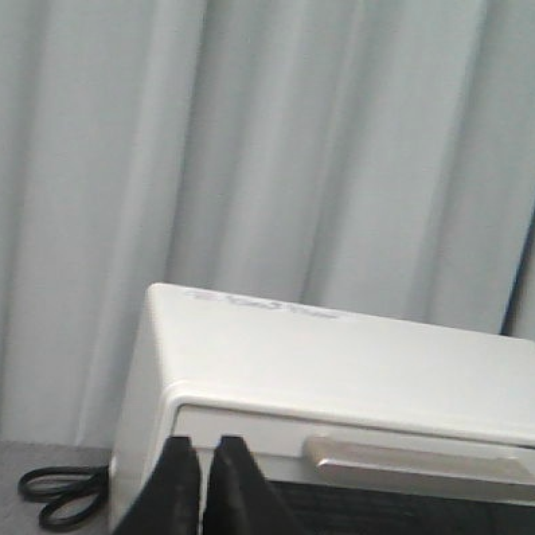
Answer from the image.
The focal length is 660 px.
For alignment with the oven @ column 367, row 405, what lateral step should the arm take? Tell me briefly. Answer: 9.6 cm right, roughly.
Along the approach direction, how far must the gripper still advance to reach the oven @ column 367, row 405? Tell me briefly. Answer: Around 23.9 cm to go.
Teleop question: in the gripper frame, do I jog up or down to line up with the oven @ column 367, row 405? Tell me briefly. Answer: Move the gripper down.
